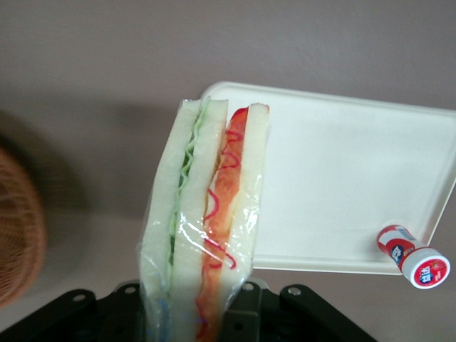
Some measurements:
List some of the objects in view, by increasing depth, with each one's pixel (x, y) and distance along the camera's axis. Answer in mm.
- brown wicker basket: [22, 224], 336 mm
- red and white bottle: [423, 266], 355 mm
- white tray: [338, 171], 391 mm

